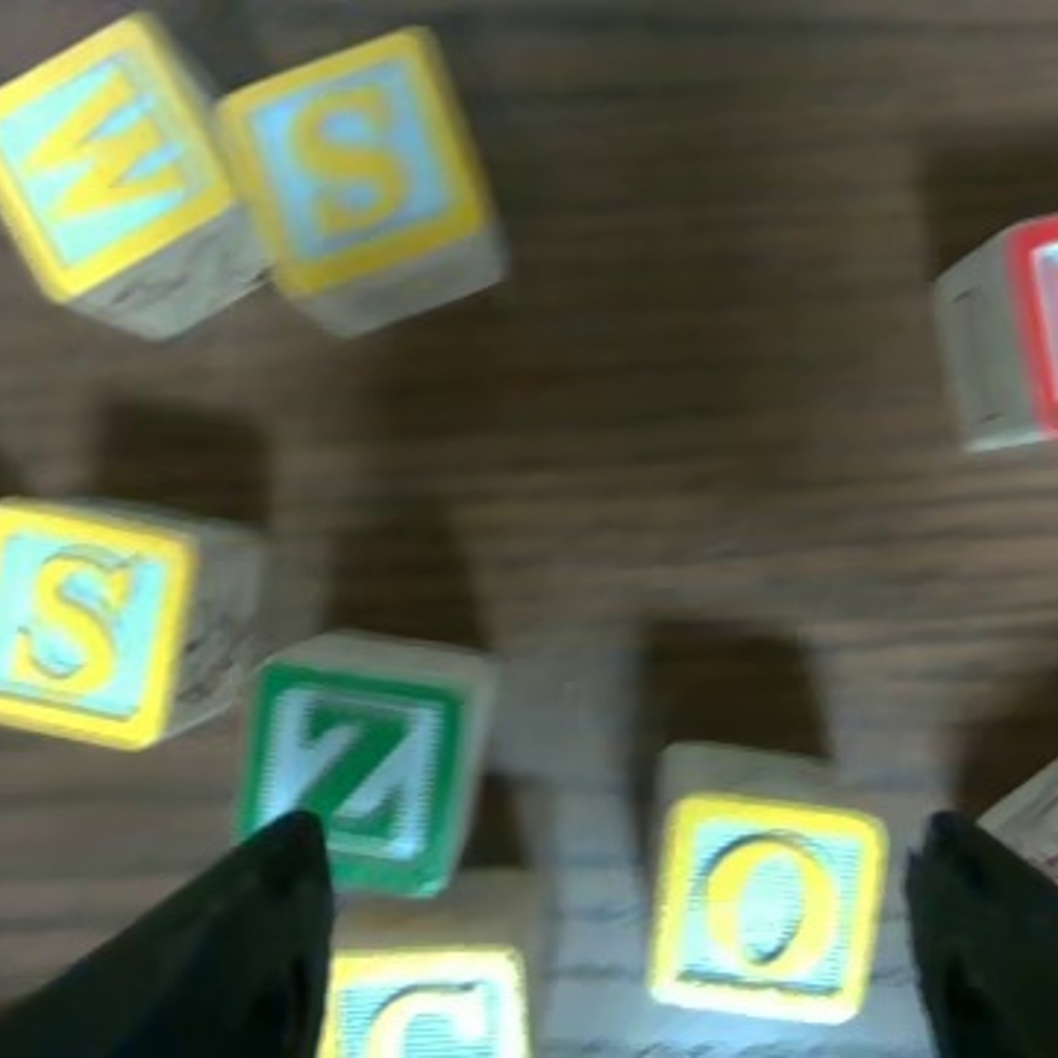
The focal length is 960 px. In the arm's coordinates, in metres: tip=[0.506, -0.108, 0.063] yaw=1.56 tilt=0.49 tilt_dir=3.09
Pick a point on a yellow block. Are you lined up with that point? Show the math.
Yellow block: at (771, 877)
Where the gripper would land: (598, 740)
Gap right in the picture ≈ 0.023 m
Gap up in the picture ≈ -0.014 m
Picture right, in the arm's axes = (cos(yaw), sin(yaw)) = (cos(1.56), sin(1.56)) = (0.011, 1.000)
Picture up, in the arm's axes = (-sin(yaw), cos(yaw)) = (-1.000, 0.011)
Move = gap right × picture right + gap up × picture up = 0.023 × (0.011, 1.000) + (-0.014) × (-1.000, 0.011) = (0.014, 0.023) m
New position = tip + move = (0.506, -0.108) + (0.014, 0.023) = (0.520, -0.085) m
Distance to move = √(0.014² + 0.023²) = 0.027 m
Lined up (within 0.02 m)? 0.027 ≥ 0.02, so no
